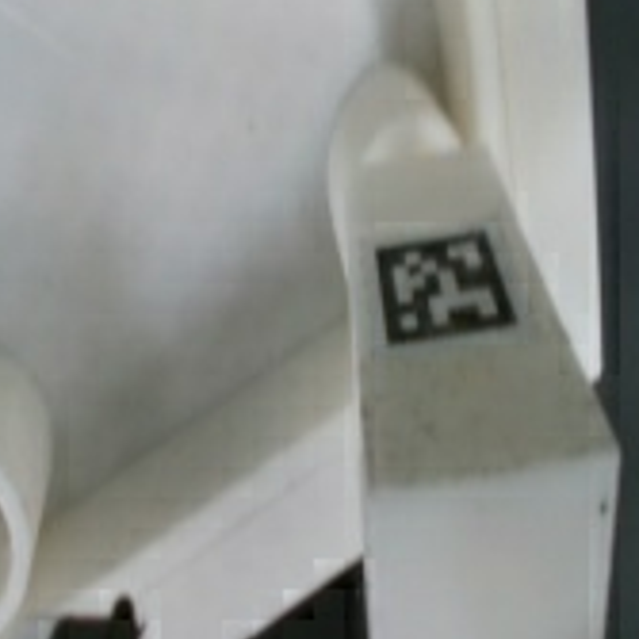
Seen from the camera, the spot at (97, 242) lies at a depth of 16.3 centimetres.
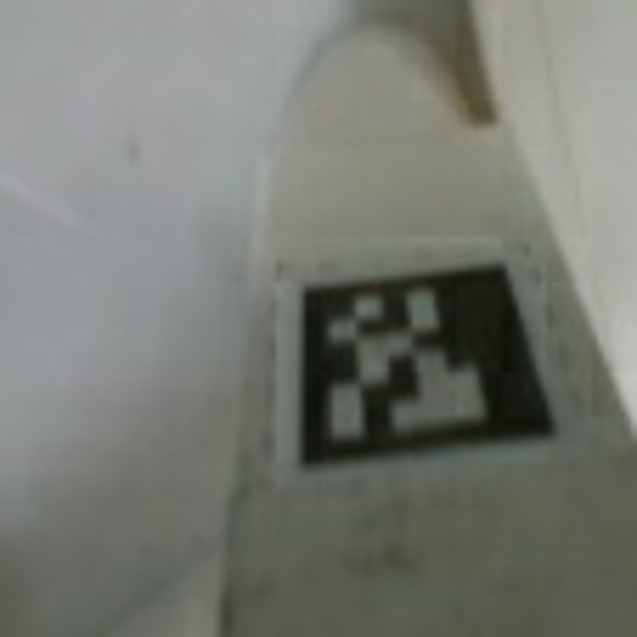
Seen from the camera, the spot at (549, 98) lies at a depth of 10.8 centimetres.
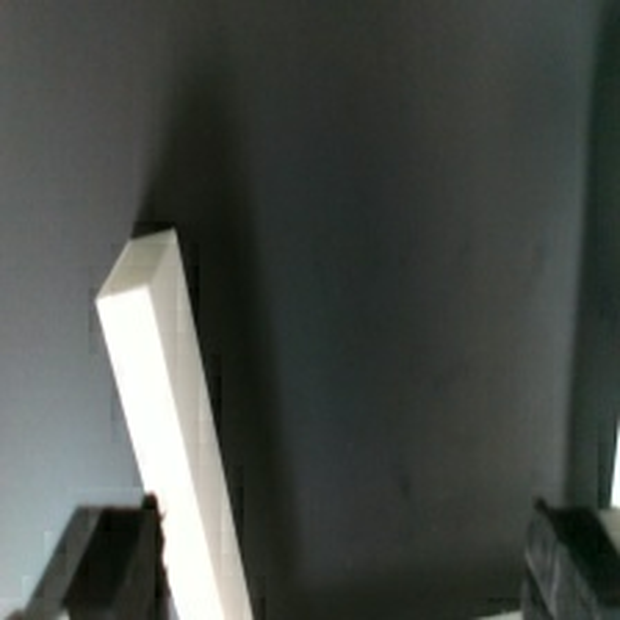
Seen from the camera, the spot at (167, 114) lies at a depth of 17.0 centimetres.
